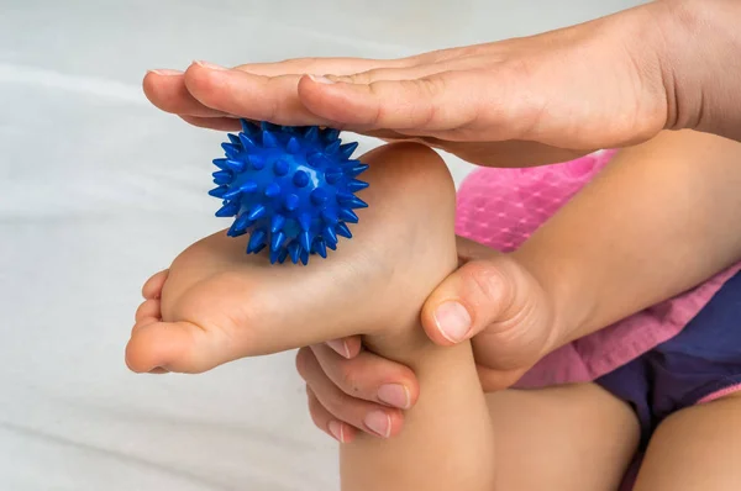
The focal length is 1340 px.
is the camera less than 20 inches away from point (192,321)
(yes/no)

no

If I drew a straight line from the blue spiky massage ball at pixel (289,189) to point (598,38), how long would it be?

around 8.0 inches

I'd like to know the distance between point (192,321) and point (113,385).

around 13.7 inches

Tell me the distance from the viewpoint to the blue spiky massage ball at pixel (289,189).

around 25.6 inches

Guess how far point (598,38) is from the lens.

around 28.9 inches

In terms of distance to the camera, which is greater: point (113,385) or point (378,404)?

point (113,385)

